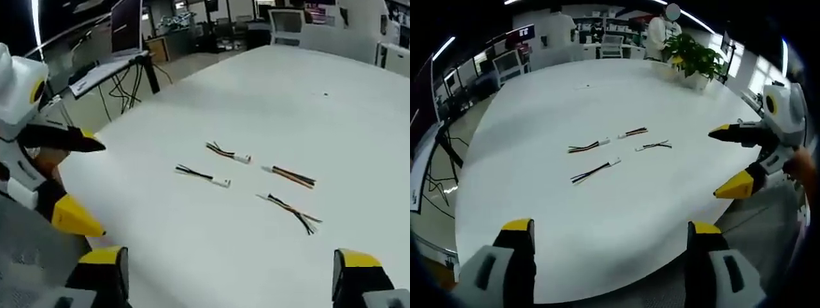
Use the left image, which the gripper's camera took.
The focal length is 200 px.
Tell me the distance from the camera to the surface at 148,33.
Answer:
485.1 cm
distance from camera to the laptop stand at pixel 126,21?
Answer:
56.0 cm
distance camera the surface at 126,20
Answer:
55.8 cm
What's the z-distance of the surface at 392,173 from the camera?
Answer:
21.4 cm
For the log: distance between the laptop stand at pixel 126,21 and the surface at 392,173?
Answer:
86.7 cm
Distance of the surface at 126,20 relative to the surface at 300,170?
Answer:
73.3 cm
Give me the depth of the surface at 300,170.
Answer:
27.3 cm
